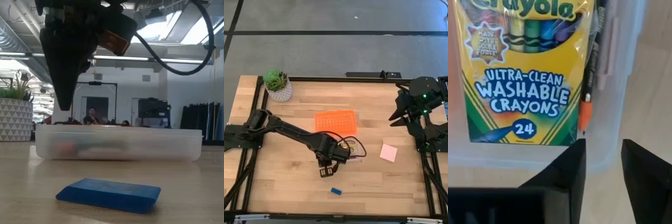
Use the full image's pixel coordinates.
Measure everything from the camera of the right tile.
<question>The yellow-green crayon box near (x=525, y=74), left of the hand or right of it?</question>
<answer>left</answer>
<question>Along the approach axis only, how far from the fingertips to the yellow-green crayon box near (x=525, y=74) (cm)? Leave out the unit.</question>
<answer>1.9</answer>
